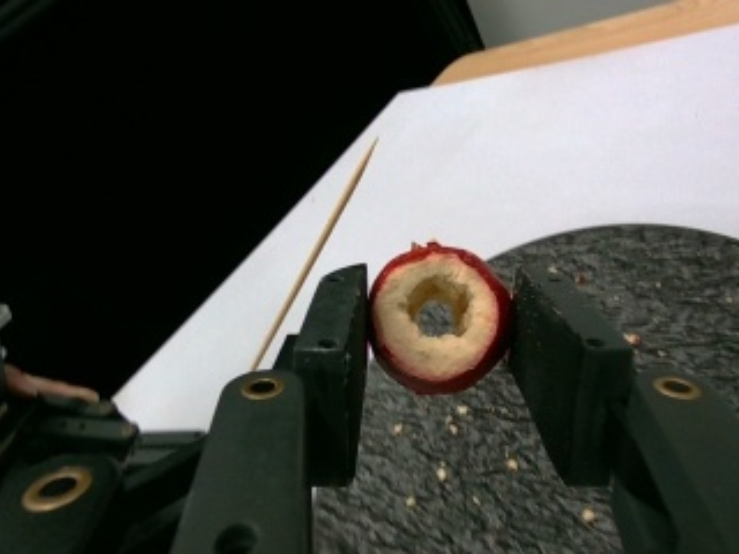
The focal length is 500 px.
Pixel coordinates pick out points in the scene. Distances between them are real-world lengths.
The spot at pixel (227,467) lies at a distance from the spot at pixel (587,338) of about 5.0 cm.
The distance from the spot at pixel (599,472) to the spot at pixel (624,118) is 29.5 cm.
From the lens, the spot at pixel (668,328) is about 18.2 cm away.
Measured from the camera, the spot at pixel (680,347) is 17.6 cm away.
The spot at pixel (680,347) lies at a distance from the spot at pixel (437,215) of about 21.4 cm.
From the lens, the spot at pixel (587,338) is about 7.0 cm away.
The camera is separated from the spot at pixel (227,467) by 5.5 cm.
